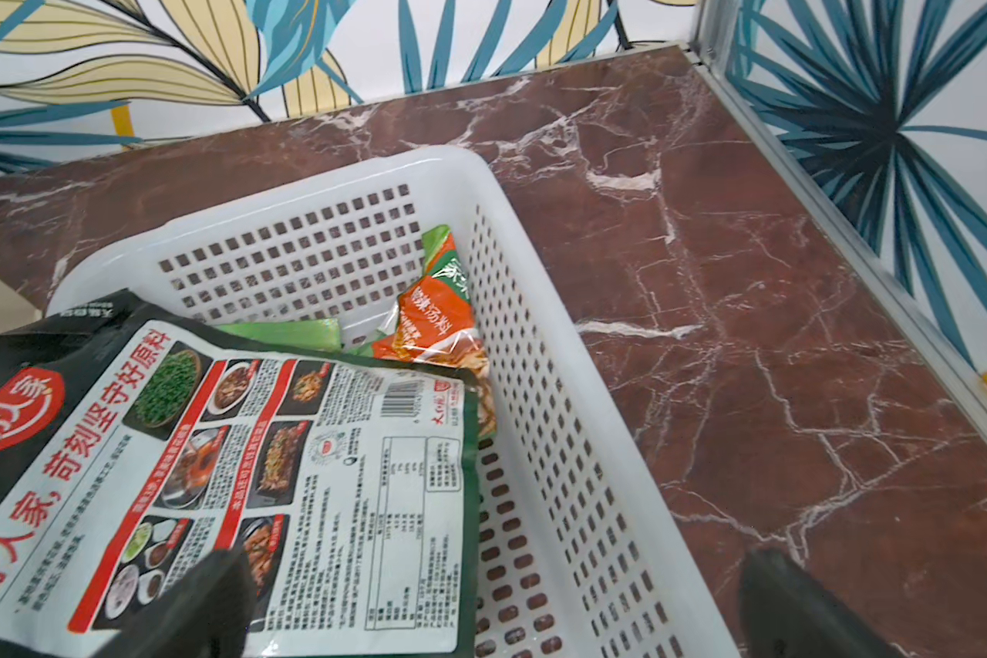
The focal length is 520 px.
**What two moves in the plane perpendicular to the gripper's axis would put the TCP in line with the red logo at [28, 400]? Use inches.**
left 8.7 inches, down 2.7 inches

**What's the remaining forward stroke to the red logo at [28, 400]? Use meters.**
0.132 meters

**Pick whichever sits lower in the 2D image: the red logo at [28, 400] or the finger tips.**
the finger tips

